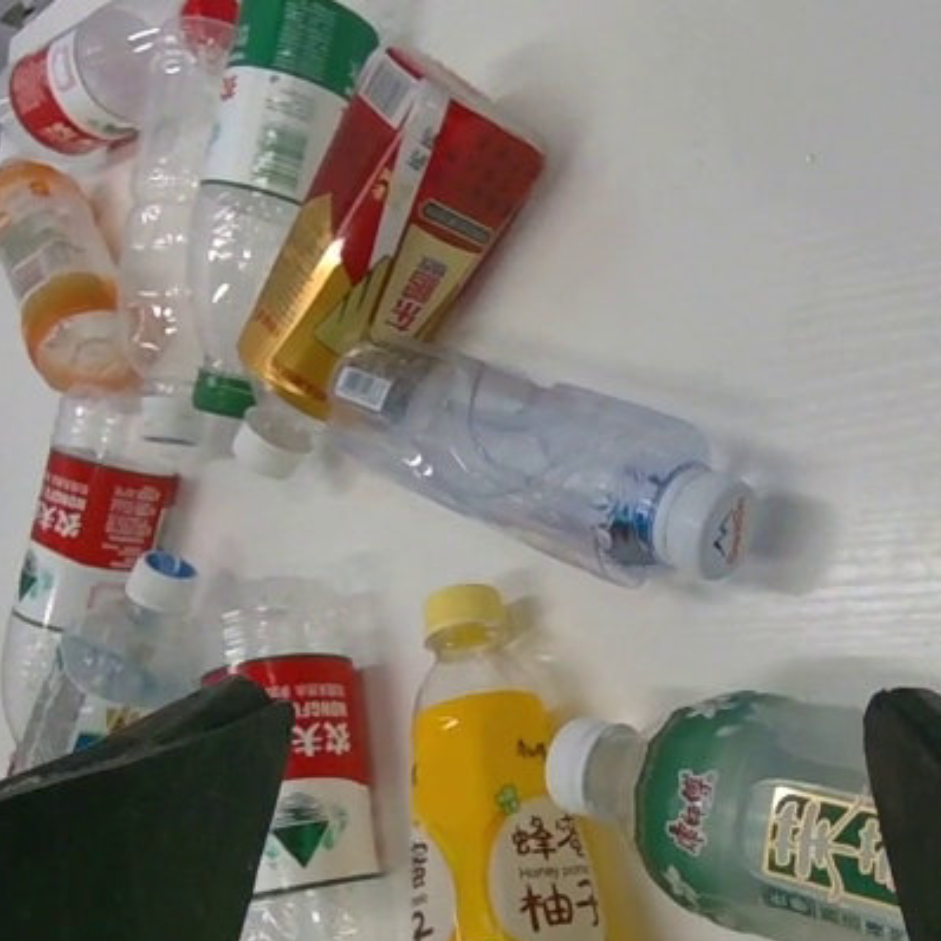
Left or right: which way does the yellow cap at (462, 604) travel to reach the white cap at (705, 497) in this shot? Right
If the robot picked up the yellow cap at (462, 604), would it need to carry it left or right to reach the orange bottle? Left
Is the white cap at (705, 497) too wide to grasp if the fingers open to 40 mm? No
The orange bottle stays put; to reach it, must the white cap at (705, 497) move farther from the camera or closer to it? Farther
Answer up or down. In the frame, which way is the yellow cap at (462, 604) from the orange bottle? Down
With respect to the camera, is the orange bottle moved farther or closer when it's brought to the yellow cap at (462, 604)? Closer
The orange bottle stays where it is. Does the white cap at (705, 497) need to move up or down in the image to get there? Up
